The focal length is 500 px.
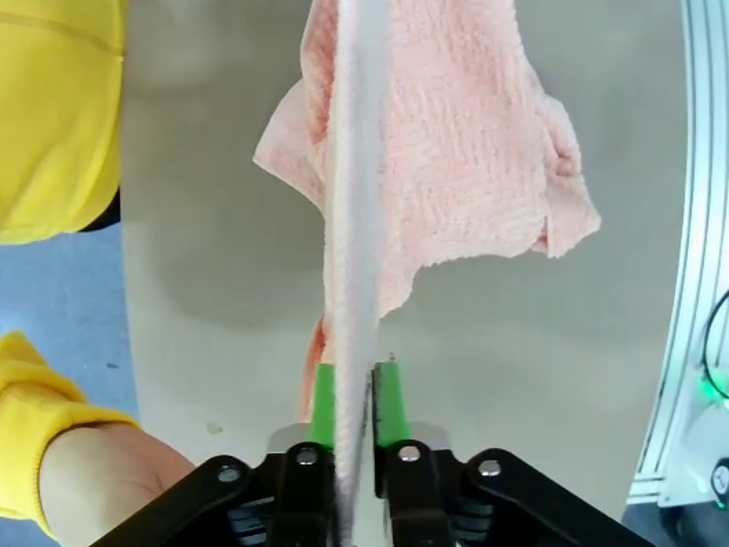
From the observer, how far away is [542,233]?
1.211 ft

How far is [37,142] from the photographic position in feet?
1.26

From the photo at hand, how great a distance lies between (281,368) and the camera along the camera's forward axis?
0.52 m

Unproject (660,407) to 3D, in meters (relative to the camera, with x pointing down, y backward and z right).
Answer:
(0.198, -0.624, 0.432)

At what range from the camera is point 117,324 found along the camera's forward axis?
152.1 centimetres

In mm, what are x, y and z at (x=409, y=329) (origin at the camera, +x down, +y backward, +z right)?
(56, -494, 45)

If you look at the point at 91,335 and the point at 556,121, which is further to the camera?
the point at 91,335

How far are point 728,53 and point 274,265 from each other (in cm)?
66.0

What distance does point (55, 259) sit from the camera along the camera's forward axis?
59.39 inches

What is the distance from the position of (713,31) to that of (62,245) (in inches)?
71.70

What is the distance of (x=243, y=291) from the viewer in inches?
19.96

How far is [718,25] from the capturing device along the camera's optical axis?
50.2 cm

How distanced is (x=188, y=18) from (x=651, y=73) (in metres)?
0.48

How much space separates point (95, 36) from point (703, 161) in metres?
0.75

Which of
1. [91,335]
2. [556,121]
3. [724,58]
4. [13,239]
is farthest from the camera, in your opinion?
[91,335]

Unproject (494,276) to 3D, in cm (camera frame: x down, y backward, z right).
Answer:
(0.3, -47.4, 12.6)

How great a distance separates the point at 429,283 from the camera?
48.2 centimetres

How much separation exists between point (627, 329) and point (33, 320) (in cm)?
186.9

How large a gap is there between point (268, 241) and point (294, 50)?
0.632ft

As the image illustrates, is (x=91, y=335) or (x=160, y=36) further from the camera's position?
(x=91, y=335)

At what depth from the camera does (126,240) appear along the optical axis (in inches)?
20.25

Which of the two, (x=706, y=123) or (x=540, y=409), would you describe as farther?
(x=706, y=123)

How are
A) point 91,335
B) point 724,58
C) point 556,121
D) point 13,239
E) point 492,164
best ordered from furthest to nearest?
point 91,335
point 724,58
point 13,239
point 556,121
point 492,164
